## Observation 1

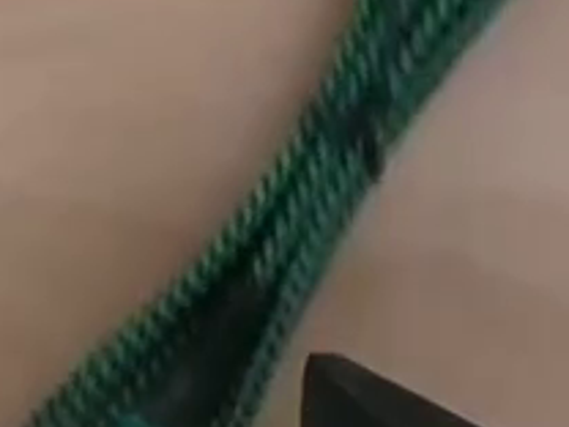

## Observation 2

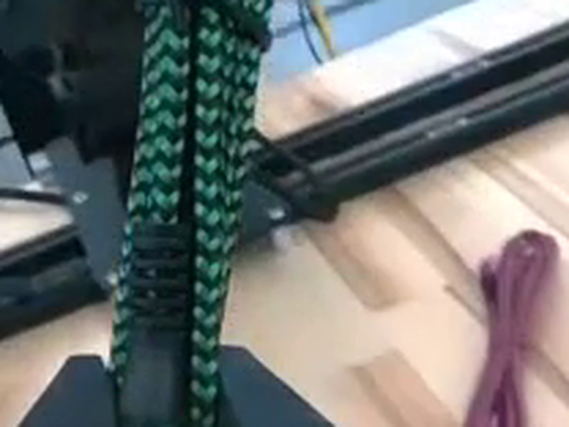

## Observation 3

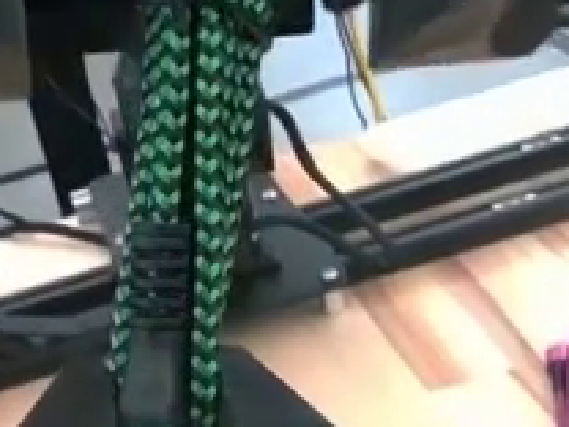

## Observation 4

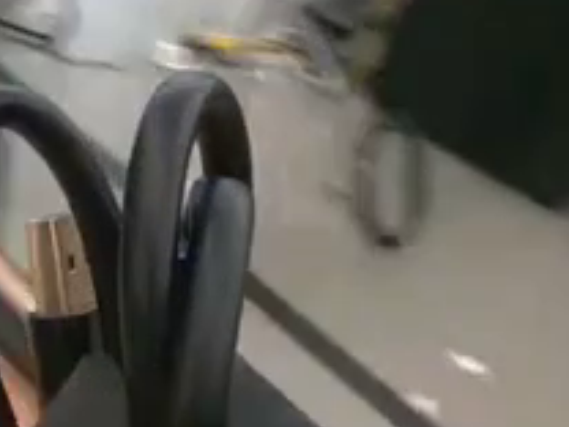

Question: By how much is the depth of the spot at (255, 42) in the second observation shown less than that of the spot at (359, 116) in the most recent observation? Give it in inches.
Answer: 96.4 in

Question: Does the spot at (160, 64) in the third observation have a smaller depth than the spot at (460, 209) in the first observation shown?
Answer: yes

